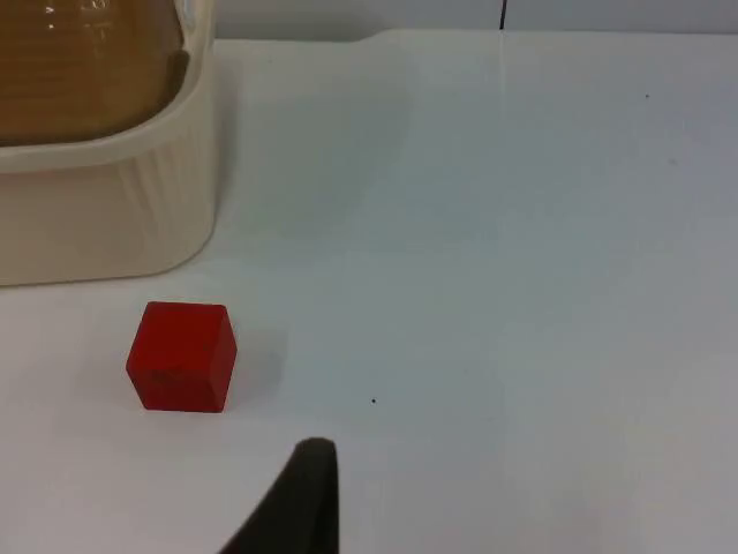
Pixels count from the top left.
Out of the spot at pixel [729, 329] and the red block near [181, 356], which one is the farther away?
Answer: spot at pixel [729, 329]
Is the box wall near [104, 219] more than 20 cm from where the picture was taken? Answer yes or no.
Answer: Yes.
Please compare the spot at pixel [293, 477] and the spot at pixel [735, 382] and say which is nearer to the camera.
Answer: spot at pixel [293, 477]
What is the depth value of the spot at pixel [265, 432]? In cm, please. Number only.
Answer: 43.0
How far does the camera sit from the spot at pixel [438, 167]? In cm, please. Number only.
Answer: 58.8
